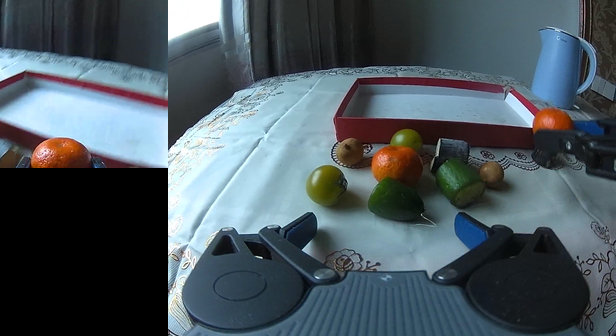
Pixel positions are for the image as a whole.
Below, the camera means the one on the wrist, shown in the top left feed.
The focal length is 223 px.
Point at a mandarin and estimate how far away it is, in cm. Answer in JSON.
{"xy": [61, 165], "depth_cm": 11.7}
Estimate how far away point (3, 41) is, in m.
0.889
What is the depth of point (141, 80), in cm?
54.4
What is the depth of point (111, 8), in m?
1.257
